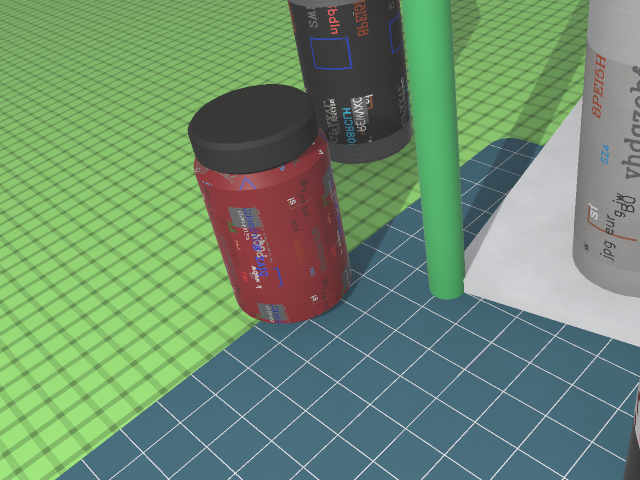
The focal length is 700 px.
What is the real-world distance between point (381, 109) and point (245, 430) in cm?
22.3

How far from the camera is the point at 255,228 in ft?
1.00

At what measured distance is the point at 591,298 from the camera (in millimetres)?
315

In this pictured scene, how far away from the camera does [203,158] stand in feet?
0.97

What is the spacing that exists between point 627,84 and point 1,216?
15.80 inches

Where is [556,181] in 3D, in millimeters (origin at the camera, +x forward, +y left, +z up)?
(389, -132, 33)

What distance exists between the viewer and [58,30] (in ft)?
2.56

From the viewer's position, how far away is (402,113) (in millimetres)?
448

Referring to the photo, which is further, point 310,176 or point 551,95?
point 551,95

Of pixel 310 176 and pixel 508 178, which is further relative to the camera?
pixel 508 178

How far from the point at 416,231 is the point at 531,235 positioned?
63mm

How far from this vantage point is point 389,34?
41.3 centimetres

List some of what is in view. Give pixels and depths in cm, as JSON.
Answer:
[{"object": "jar", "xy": [272, 201], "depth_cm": 29.5}]

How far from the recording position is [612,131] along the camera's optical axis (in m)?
0.27

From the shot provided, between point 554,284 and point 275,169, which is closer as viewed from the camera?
point 275,169

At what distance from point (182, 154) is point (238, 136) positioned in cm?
22.9

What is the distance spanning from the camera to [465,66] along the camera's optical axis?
541 millimetres

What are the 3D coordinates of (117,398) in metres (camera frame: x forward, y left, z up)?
(0.329, 0.095, -0.075)
